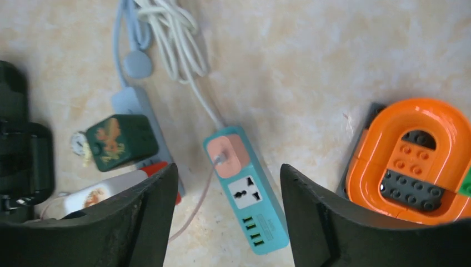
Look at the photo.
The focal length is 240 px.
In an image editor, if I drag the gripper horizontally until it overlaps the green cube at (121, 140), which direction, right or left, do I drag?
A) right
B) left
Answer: B) left
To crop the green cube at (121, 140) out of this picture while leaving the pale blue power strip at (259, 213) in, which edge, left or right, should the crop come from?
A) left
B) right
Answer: A) left
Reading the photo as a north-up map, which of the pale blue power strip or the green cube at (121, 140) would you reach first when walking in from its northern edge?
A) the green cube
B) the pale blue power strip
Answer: A) the green cube
